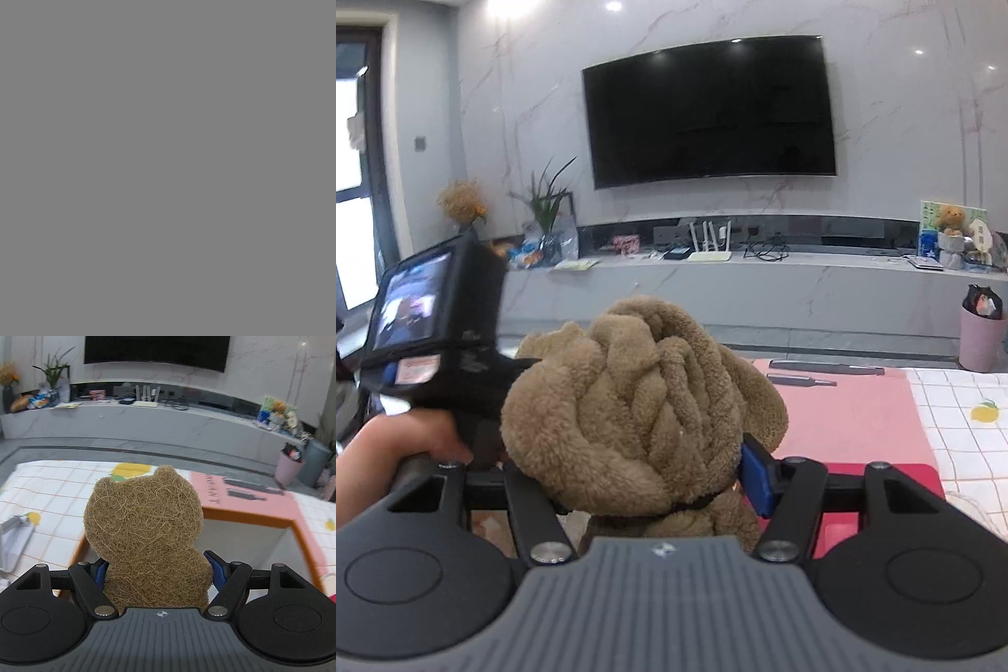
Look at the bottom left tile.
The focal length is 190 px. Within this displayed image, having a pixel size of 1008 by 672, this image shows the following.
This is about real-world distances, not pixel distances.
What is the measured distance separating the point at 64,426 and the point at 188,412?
3.583 ft

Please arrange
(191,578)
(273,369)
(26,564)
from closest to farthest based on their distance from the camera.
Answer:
(191,578) → (26,564) → (273,369)

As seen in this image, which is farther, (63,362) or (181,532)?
(63,362)

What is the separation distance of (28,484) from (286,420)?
1.94 metres

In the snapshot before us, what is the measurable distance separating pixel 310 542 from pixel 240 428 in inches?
51.63

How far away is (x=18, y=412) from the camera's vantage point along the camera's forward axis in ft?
4.37

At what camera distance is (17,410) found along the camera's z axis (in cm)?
132.7

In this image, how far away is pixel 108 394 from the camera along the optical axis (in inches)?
59.85

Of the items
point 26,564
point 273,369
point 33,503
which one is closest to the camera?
point 26,564

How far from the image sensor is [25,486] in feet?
1.15

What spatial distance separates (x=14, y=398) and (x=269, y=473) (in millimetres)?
2646

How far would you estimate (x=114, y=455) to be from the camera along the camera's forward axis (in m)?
1.33

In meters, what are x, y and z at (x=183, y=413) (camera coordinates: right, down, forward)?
(0.123, -0.700, 1.382)

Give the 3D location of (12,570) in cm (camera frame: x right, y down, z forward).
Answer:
(-22.4, 9.4, 19.9)

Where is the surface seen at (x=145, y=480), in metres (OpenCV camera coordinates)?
(-0.013, -0.014, 0.113)

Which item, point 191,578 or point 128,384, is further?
point 128,384

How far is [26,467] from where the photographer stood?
410 mm

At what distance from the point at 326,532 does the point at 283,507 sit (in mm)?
150

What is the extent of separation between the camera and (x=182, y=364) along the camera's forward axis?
1248 millimetres

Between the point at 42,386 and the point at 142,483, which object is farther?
the point at 42,386

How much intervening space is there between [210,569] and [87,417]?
1.67 meters

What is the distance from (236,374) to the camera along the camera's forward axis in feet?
4.34

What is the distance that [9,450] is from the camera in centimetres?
131.2
